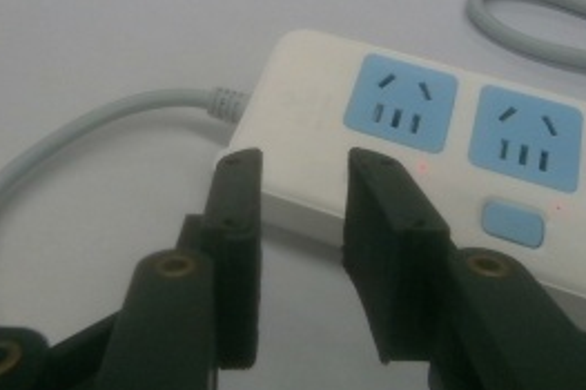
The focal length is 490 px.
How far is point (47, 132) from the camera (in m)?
0.20
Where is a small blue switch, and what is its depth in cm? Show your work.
Location: (513, 223)
Edge pixels: (482, 212), (541, 232)
Size in pixels = sqrt((541 - 482)^2 + (232 - 212)^2) = 62 px
True size ≈ 1.8 cm
Distance = focal length * true size / size in pixels = 490 * 1.8 / 62 = 14.2 cm
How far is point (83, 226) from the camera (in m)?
0.18
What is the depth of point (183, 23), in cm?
22.6
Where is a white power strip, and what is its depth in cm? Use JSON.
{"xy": [573, 183], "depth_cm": 15.1}
